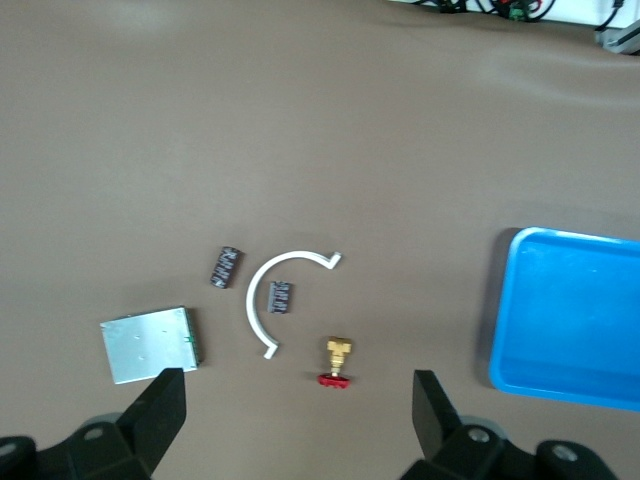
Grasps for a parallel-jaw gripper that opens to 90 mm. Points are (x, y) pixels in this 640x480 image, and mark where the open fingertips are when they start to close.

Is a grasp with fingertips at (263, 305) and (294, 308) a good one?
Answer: Yes

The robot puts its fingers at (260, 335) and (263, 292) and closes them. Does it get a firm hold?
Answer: No

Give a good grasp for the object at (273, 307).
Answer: [[265, 294], [294, 297]]

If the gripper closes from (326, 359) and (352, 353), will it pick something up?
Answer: Yes

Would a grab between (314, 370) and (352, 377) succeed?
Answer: Yes

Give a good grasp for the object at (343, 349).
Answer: [[324, 357], [348, 360]]

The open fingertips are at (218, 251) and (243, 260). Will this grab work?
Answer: Yes

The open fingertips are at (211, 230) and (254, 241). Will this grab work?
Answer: No

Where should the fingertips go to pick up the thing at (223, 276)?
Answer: [[213, 260], [241, 271]]

